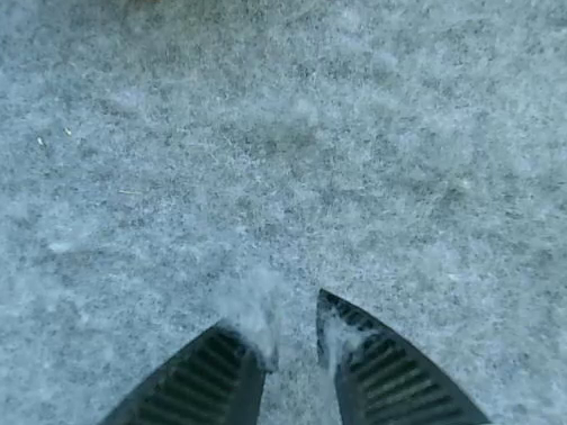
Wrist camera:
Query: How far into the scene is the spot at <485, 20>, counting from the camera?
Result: 0.136 meters
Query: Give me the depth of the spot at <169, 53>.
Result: 0.148 meters
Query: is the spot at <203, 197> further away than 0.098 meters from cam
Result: yes
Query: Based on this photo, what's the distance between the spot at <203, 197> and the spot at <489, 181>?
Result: 0.077 meters
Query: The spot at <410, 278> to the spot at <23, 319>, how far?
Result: 0.107 meters
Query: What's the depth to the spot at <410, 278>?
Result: 0.131 meters
